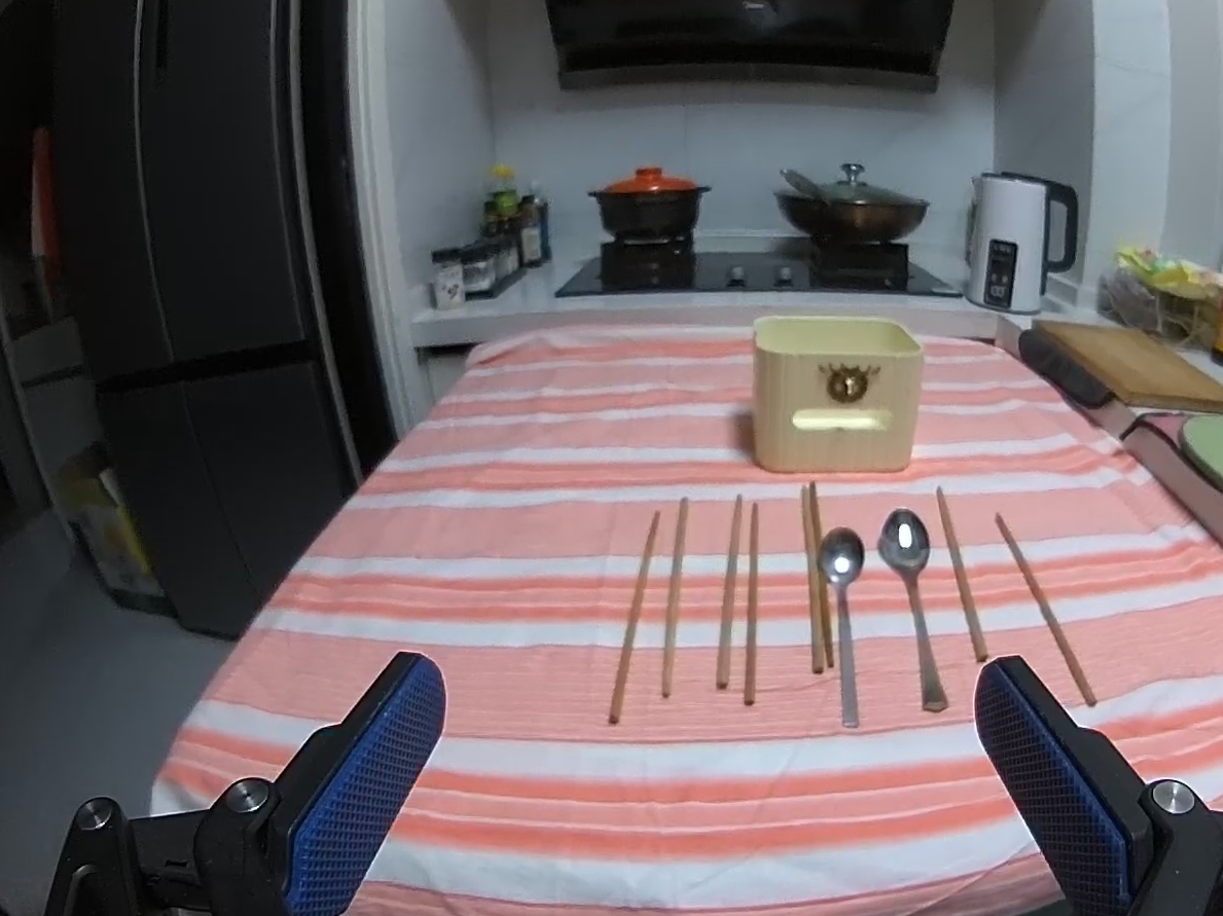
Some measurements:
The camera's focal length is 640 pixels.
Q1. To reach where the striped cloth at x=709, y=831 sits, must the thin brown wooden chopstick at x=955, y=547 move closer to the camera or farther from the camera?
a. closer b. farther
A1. a

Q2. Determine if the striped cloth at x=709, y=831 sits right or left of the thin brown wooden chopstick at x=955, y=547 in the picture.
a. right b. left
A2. b

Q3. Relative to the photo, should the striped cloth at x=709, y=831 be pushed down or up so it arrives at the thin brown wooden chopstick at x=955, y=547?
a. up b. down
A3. a

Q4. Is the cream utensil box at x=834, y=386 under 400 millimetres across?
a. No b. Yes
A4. b

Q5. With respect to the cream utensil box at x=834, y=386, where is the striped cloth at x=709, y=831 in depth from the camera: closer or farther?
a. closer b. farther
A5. a

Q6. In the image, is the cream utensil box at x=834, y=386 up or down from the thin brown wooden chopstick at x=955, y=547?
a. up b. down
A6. a

